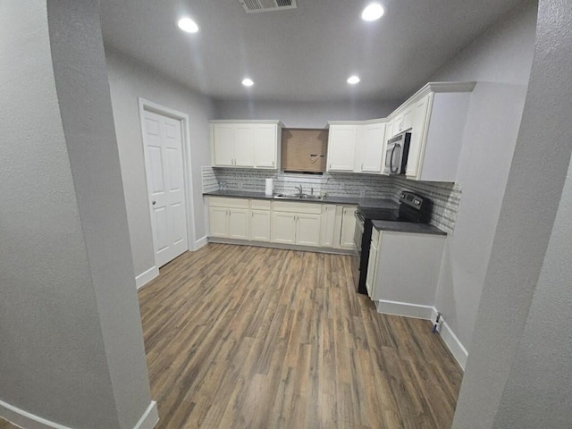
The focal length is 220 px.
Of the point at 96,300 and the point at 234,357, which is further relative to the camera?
the point at 234,357

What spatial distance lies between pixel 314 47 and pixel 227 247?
323 cm

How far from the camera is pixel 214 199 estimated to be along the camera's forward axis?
4.04 meters

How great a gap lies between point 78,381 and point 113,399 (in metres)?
0.20

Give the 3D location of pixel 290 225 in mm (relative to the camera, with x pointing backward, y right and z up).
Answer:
(-3893, 86, -196)

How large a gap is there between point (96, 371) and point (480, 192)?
2.55 metres

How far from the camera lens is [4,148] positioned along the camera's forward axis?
851 millimetres

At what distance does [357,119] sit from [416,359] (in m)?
3.51

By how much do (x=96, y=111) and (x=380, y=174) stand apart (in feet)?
11.9

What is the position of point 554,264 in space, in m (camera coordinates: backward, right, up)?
(-0.55, 0.66, -0.12)

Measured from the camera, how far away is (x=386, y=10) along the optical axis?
1.54 m

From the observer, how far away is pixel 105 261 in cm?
92

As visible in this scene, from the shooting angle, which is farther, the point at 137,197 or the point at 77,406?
the point at 137,197

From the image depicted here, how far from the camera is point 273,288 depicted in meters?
2.73

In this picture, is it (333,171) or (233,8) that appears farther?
(333,171)

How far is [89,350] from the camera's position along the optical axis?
0.98m

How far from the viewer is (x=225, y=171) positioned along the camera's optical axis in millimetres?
4453

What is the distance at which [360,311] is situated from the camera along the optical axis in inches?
92.4

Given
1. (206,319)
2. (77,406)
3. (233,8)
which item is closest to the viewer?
(77,406)

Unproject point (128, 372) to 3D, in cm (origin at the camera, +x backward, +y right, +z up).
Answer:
(-108, -77, -77)

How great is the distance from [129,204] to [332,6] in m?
2.63

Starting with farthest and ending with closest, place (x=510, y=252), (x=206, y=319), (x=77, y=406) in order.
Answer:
1. (x=206, y=319)
2. (x=77, y=406)
3. (x=510, y=252)

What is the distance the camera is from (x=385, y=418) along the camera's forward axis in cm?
133
